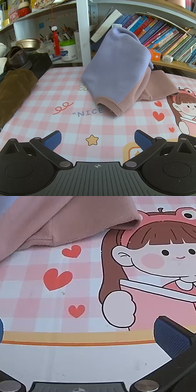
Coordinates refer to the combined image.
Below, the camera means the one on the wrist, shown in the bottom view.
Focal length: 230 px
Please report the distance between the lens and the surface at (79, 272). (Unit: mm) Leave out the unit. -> 267
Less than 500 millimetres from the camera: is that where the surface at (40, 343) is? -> Yes
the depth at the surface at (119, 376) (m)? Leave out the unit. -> 0.190
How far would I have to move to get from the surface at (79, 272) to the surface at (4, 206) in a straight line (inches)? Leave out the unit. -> 4.7
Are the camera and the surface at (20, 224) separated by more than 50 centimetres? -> No
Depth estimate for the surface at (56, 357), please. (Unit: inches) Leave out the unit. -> 8.0
